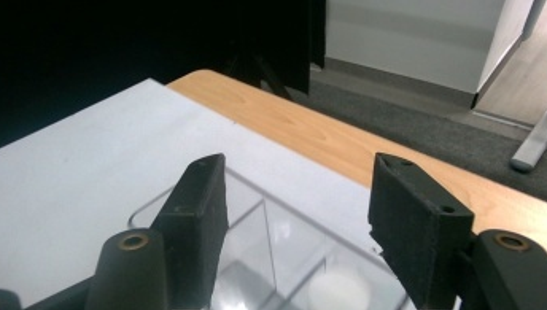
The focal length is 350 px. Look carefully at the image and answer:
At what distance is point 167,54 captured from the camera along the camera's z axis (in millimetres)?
1109

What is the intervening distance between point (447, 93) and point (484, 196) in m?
1.372

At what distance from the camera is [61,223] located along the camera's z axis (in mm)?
312

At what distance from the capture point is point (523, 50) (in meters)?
1.906

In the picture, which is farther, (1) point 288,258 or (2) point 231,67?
(2) point 231,67

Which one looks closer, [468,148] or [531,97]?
[468,148]

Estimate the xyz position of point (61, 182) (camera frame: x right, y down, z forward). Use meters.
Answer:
(-0.224, 0.029, 0.358)

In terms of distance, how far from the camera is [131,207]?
32.3cm

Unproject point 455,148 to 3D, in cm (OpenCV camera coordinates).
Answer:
(69.7, -2.4, 132.9)

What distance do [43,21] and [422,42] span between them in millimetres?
1383

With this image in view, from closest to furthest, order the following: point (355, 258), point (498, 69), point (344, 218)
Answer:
point (355, 258) → point (344, 218) → point (498, 69)

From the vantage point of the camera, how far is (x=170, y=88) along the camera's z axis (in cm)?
53.7

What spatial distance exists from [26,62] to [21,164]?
1.816ft

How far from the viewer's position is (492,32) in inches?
52.10

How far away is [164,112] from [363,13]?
1414 mm

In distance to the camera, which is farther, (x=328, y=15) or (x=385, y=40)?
(x=328, y=15)

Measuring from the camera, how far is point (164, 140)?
40.2cm

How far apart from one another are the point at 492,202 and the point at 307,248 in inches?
7.18

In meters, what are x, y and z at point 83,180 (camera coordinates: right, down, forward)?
(-0.199, 0.027, 0.357)

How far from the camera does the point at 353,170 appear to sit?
1.196 feet

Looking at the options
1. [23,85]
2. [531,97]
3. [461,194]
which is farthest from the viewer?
[531,97]

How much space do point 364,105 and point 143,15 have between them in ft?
3.337

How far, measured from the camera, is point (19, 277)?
0.887ft
